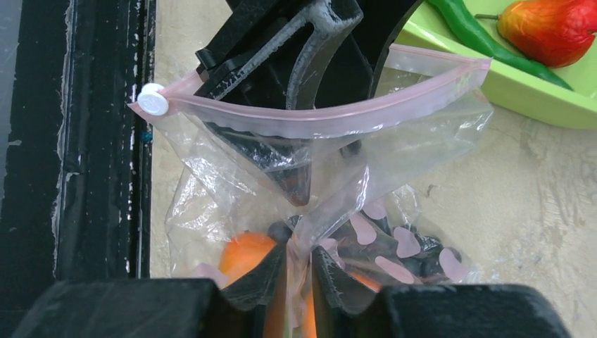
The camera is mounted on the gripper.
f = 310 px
finger-to-green tray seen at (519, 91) gap (centimetres): 20.9
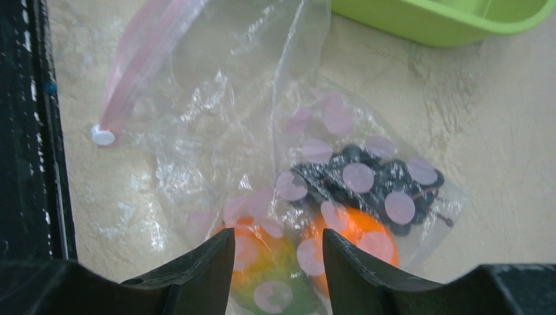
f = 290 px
finger-to-green tray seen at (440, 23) gap (centimetres): 22.6
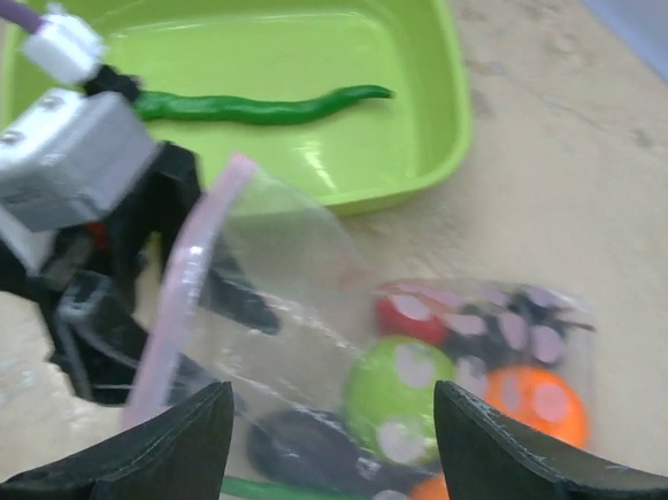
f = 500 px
finger-to-lime-green tray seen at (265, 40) gap (centimetres): 44.5
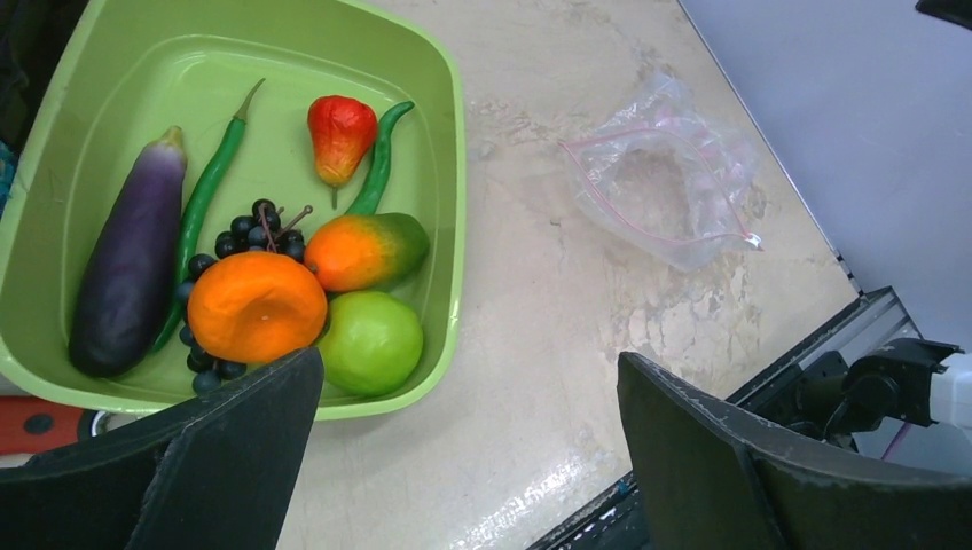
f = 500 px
finger-to-orange fruit seen at (258, 303) gap (centimetres): 21.2
